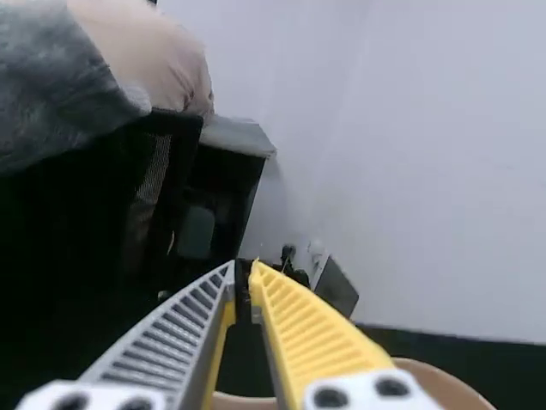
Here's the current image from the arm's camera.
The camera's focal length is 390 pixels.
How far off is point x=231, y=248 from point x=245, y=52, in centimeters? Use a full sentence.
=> The 3D distance between point x=245, y=52 and point x=231, y=248 comes to 73.8 cm.
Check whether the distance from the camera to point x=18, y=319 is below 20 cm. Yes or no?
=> No
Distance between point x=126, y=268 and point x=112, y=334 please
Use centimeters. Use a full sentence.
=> The distance separating point x=126, y=268 and point x=112, y=334 is roughly 19.4 cm.
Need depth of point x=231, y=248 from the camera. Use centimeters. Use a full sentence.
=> Point x=231, y=248 sits 153.6 cm from the camera.
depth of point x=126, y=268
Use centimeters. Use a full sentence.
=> Point x=126, y=268 has a depth from the camera of 60.0 cm.
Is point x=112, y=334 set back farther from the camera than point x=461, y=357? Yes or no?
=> No
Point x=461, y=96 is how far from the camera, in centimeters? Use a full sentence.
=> As far as I can tell, point x=461, y=96 is 91.6 cm from the camera.
